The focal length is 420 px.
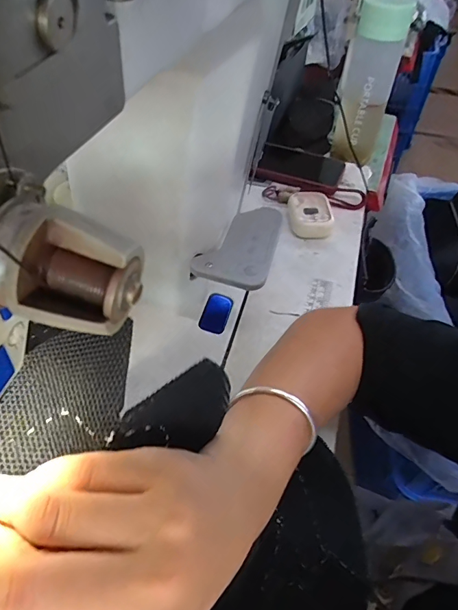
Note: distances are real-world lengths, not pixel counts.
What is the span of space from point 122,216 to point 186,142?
9.8 cm

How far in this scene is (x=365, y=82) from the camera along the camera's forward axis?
0.616 m

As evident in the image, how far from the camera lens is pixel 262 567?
0.910ft

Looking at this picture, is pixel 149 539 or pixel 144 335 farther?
pixel 144 335

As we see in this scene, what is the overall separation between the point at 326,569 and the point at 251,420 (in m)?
0.133

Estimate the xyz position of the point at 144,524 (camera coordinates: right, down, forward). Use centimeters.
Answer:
(-2.8, 7.4, 14.1)

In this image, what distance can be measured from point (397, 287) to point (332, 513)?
46.2cm

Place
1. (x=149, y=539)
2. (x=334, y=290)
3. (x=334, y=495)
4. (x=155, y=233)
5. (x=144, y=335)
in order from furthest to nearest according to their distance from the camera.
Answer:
(x=334, y=290) → (x=144, y=335) → (x=155, y=233) → (x=334, y=495) → (x=149, y=539)

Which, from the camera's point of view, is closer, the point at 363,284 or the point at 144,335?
the point at 144,335

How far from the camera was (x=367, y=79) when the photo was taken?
610mm

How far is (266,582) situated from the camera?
0.894ft

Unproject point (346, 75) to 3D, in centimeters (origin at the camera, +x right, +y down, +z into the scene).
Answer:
(18.1, -35.4, 64.5)

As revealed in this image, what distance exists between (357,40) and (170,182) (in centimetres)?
46.4

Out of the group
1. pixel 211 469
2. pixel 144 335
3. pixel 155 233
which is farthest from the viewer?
pixel 144 335

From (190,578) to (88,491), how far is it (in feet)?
0.149

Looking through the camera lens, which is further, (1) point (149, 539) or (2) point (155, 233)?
(2) point (155, 233)

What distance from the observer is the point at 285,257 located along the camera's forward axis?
0.523 meters

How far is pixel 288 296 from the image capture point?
484mm

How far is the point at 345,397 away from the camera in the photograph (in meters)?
0.306

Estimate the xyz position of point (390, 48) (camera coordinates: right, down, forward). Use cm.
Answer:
(21.9, -34.8, 56.8)

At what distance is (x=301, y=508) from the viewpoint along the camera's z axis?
307 millimetres

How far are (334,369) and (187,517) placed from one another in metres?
0.175

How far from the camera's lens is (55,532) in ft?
0.433
